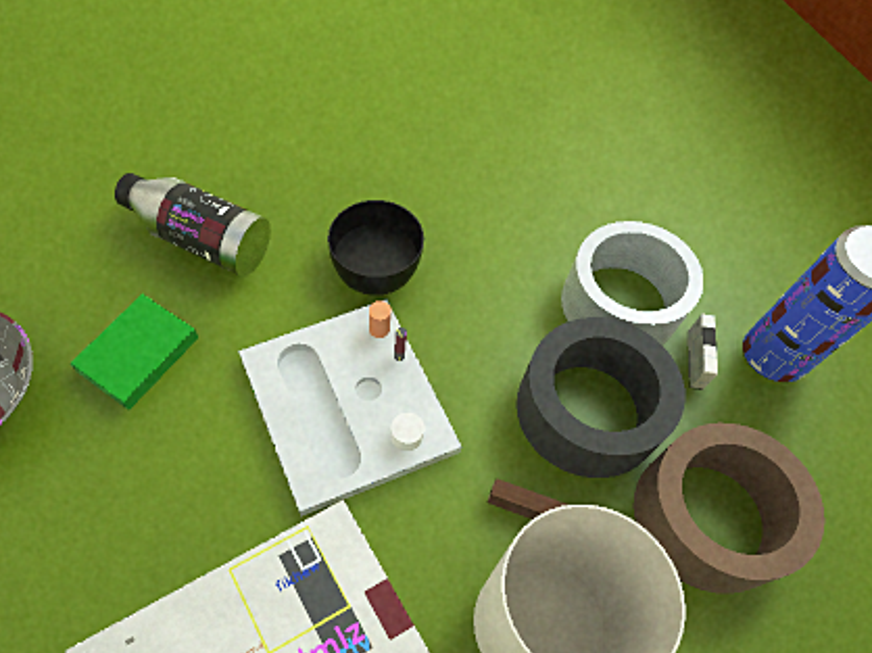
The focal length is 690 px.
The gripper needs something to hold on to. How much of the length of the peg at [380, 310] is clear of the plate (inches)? 1.1
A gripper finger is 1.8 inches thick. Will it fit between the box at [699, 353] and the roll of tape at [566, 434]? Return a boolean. false
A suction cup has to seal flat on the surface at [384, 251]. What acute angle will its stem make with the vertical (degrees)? 0
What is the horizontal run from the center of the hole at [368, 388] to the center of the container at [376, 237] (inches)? 5.1
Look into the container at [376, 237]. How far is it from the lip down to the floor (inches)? 1.0
